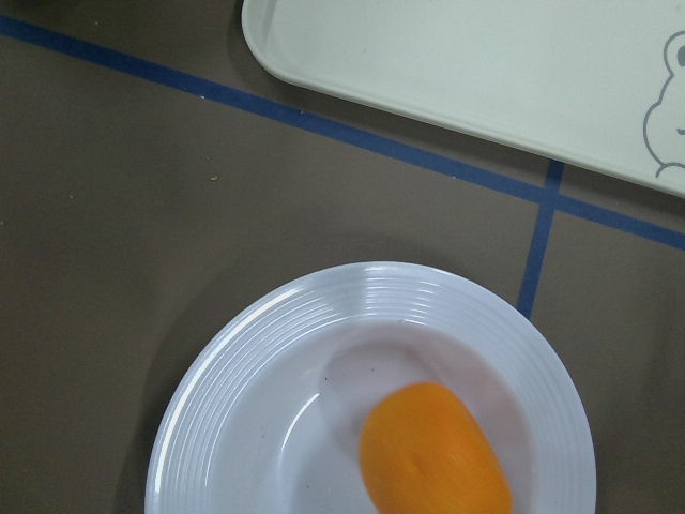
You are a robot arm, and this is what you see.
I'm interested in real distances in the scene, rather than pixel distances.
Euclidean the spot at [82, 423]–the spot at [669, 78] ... 396 mm
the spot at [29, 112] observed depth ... 260 mm
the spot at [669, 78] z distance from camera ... 311 mm
